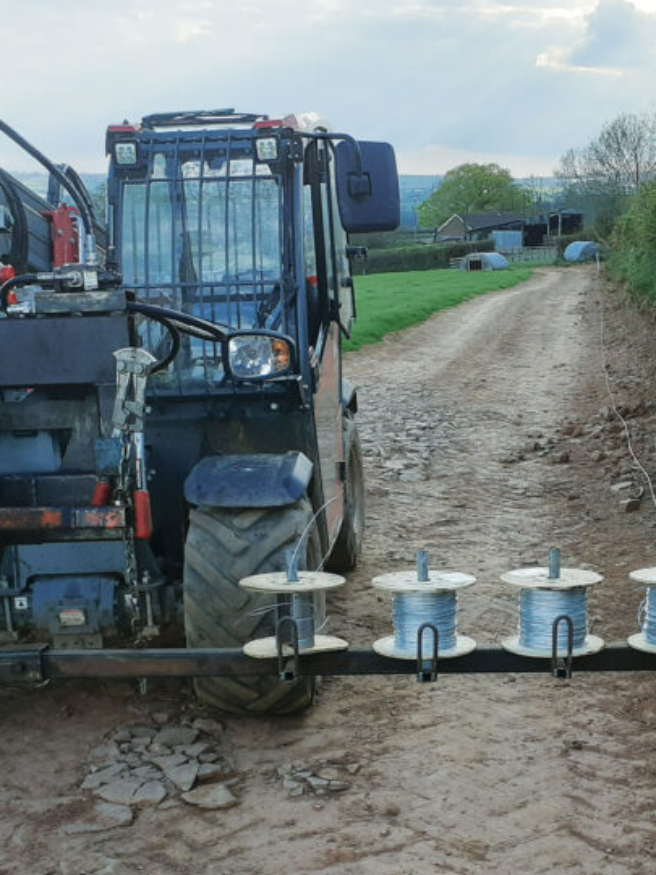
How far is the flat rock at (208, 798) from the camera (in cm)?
507.4
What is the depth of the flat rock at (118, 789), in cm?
515.2
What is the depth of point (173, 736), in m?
5.629
